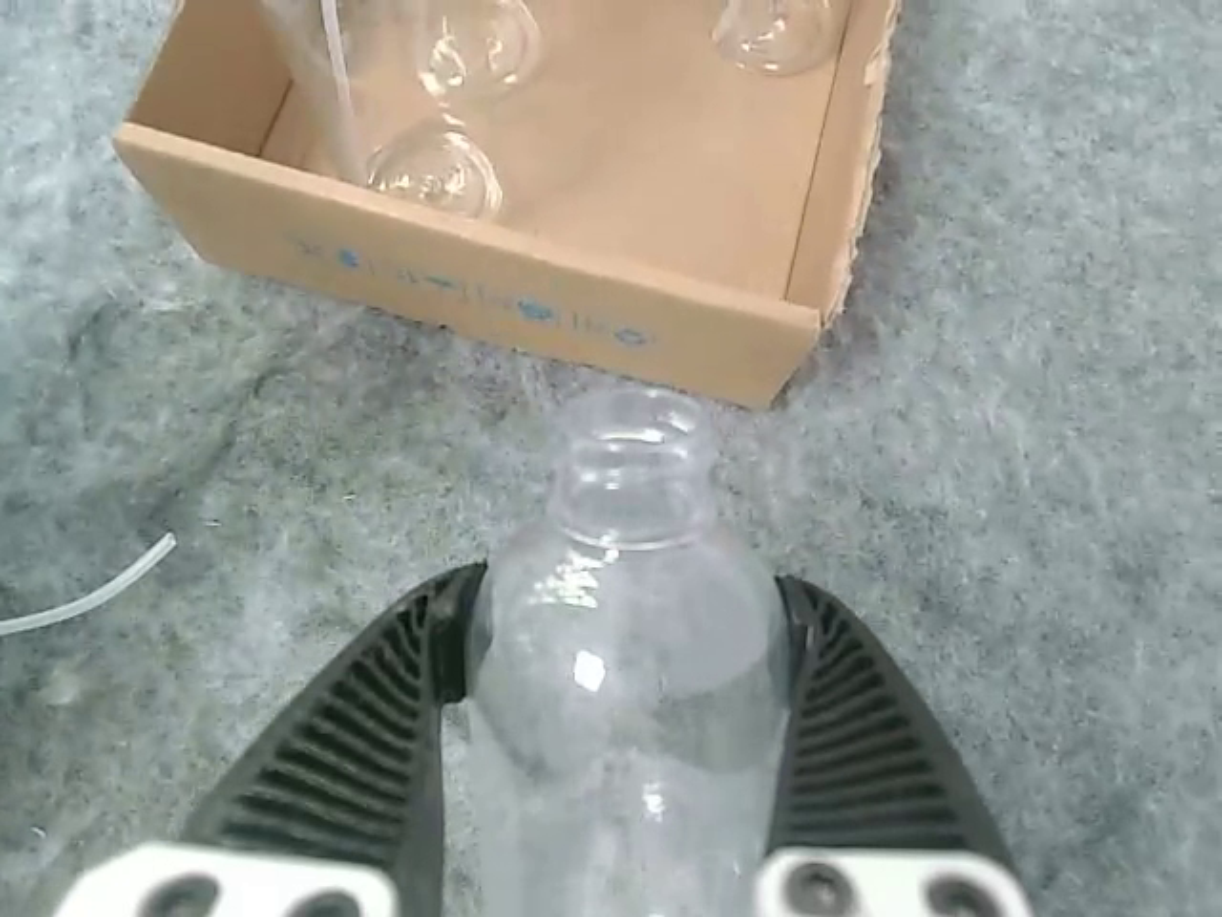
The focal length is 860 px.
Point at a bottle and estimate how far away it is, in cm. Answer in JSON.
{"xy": [631, 648], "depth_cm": 11.9}
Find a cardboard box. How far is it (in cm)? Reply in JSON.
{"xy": [673, 247], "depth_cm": 23.4}
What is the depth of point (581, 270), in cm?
17.3
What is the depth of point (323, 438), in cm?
21.6
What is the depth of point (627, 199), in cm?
23.8
